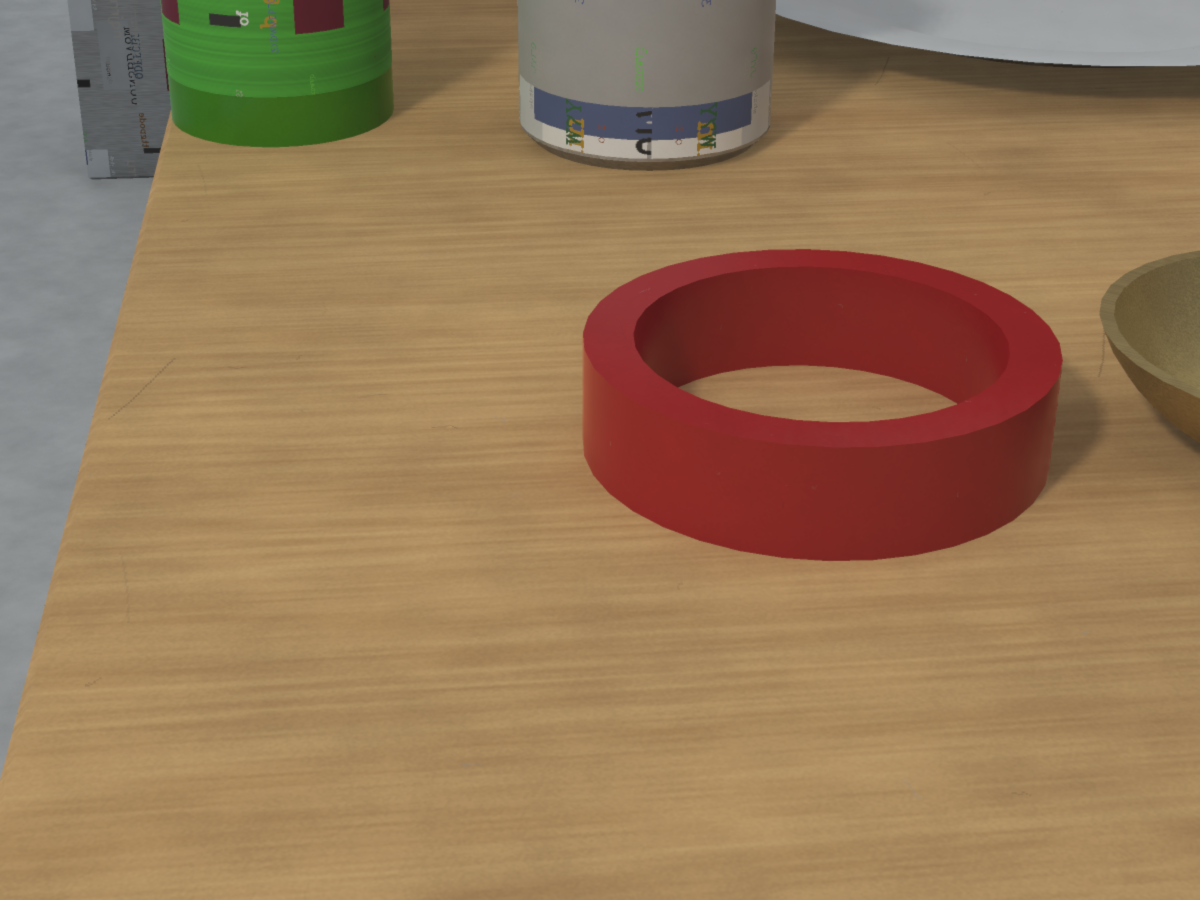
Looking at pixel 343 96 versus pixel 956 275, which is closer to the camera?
pixel 956 275

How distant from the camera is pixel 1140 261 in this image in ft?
1.671

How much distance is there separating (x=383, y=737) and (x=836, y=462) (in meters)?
0.099

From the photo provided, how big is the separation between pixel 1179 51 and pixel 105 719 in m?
0.440

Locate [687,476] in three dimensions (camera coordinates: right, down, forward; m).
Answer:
(0.016, 0.005, 0.379)

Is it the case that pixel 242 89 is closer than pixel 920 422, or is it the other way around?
pixel 920 422

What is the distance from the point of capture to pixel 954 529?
380 mm

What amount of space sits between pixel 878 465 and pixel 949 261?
6.08 inches

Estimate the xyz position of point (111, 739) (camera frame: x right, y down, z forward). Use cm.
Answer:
(-7.9, 4.7, 32.5)

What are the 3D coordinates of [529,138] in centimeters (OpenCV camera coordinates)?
(-2.1, -9.2, 59.1)

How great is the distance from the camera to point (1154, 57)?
62.4 centimetres

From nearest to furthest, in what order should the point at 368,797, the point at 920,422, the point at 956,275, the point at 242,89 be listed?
1. the point at 368,797
2. the point at 920,422
3. the point at 956,275
4. the point at 242,89

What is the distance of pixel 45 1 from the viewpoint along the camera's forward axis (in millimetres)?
3473

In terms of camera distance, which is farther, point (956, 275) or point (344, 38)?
point (344, 38)

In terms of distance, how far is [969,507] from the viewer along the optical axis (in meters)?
0.379

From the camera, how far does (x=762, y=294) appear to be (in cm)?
44.4

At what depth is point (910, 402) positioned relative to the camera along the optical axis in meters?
0.437

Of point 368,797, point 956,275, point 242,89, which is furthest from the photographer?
point 242,89

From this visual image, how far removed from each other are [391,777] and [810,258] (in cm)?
17.9

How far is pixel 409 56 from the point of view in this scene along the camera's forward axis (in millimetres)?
665

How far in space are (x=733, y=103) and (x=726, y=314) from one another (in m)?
0.138

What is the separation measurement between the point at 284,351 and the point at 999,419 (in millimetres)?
169

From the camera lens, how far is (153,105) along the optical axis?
104.00 inches
